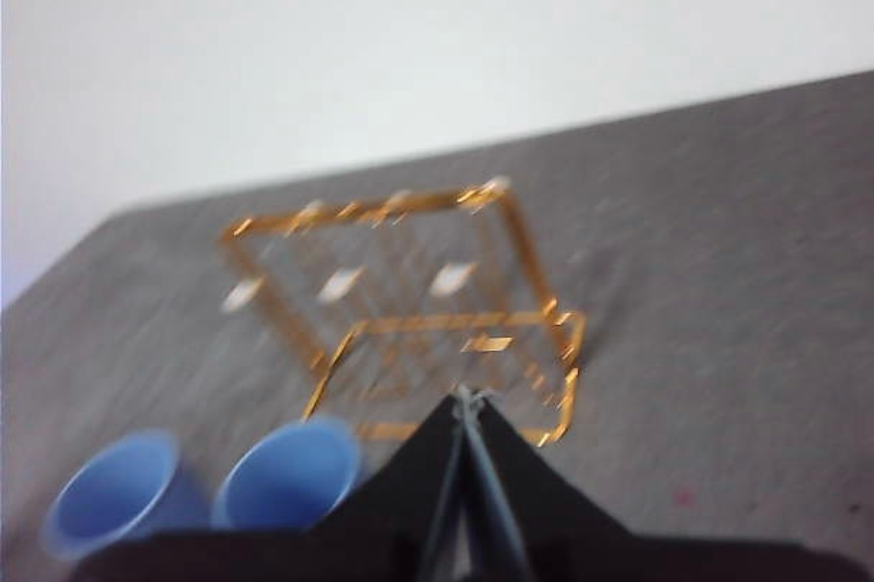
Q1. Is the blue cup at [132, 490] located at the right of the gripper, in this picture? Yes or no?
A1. No.

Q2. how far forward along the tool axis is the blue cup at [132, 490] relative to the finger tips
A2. Roughly 245 mm.

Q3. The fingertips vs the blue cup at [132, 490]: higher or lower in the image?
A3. Higher.

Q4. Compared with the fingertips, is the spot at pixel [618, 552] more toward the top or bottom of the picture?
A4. Bottom.

